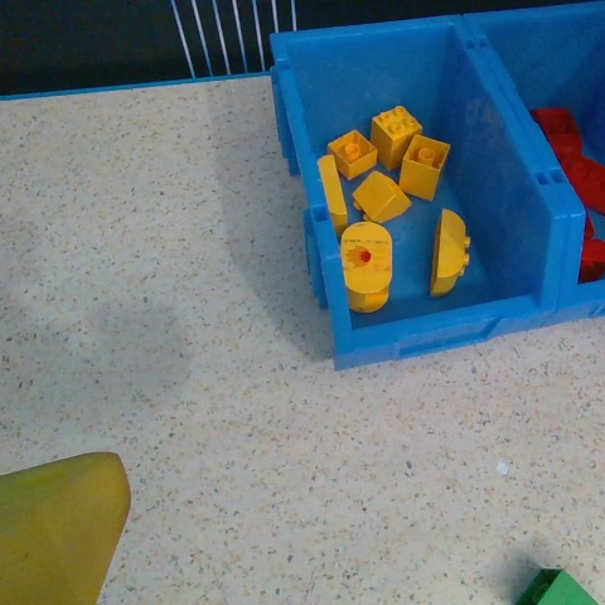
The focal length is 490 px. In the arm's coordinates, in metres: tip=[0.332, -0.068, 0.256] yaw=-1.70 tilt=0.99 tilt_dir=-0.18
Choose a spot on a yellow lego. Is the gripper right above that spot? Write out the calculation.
Yellow lego: pixel (425, 160)
Spot straight below the gripper: (340, 550)
Error right in the picture ≈ 0.061 m
Error up in the picture ≈ 0.285 m
Picture right, in the arm's axes = (cos(yaw), sin(yaw)) = (cos(-1.70), sin(-1.70)) = (-0.129, -0.992)
Picture up, in the arm's axes = (-sin(yaw), cos(yaw)) = (0.992, -0.129)
Move = error right * picture right + error up * picture up = 0.061 * (-0.129, -0.992) + 0.285 * (0.992, -0.129) = (0.275, -0.097) m
Target = tip + move = (0.332, -0.068) + (0.275, -0.097) = (0.607, -0.165) m
Distance to move = sqrt(0.275^2 + (-0.097)^2) = 0.292 m
Lined up (within 0.02 m)? 0.292 >= 0.02, so no
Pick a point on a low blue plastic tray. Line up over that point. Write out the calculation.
Low blue plastic tray: pixel (469, 76)
Spot straight below the gripper: (340, 550)
Error right in the picture ≈ 0.084 m
Error up in the picture ≈ 0.312 m
Picture right, in the arm's axes = (cos(yaw), sin(yaw)) = (cos(-1.70), sin(-1.70)) = (-0.129, -0.992)
Picture up, in the arm's axes = (-sin(yaw), cos(yaw)) = (0.992, -0.129)
Move = error right * picture right + error up * picture up = 0.084 * (-0.129, -0.992) + 0.312 * (0.992, -0.129) = (0.299, -0.124) m
Target = tip + move = (0.332, -0.068) + (0.299, -0.124) = (0.631, -0.192) m
Distance to move = sqrt(0.299^2 + (-0.124)^2) = 0.324 m
Lined up to begin with (within 0.02 m)? 0.324 >= 0.02, so no
